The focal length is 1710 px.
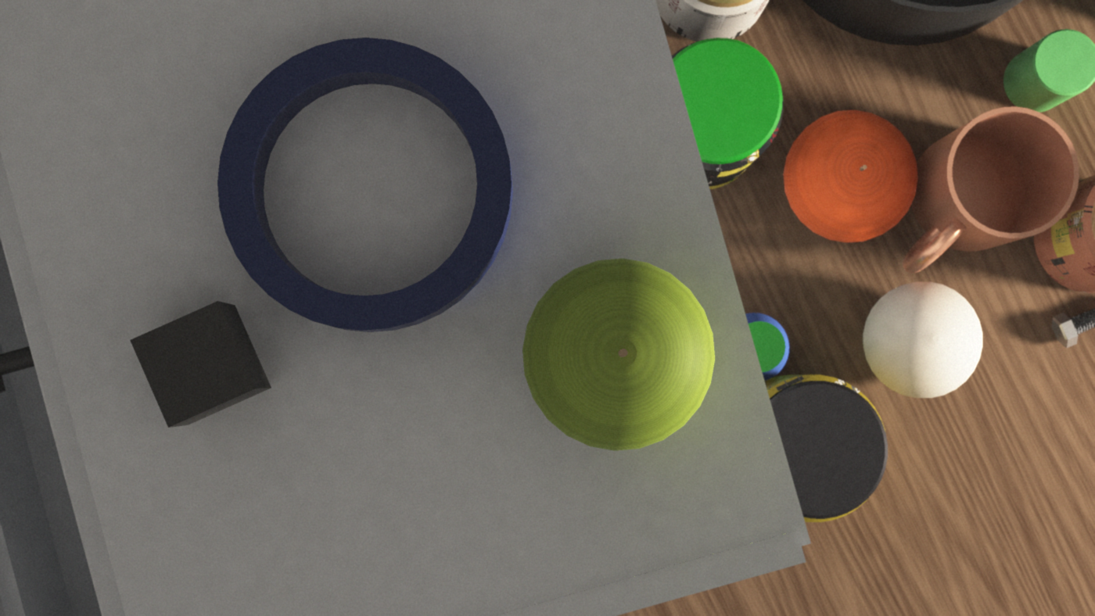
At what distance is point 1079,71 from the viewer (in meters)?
1.034

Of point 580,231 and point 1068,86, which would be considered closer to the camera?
point 580,231

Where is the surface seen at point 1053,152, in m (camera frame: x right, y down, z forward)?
(0.303, -0.094, 1.025)

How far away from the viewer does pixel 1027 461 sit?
1.093 metres

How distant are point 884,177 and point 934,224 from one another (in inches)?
2.46

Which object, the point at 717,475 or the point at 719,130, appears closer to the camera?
the point at 717,475

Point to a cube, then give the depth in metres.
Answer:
(200, 363), 0.567 metres

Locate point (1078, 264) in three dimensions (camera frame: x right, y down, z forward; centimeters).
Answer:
(31.9, -2.6, 102.7)

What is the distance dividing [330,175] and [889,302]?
1.735 ft

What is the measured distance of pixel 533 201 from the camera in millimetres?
602

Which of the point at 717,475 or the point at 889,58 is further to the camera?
the point at 889,58

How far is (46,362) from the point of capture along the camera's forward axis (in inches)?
24.12

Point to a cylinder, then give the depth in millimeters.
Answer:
(1051,70), 1034 millimeters

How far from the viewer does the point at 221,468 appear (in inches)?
23.53

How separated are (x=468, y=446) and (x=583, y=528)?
1.93 inches

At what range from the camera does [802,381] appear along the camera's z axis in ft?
3.262

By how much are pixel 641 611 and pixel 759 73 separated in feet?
1.153

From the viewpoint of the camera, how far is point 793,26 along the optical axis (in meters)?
1.104

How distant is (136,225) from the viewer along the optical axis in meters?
0.601
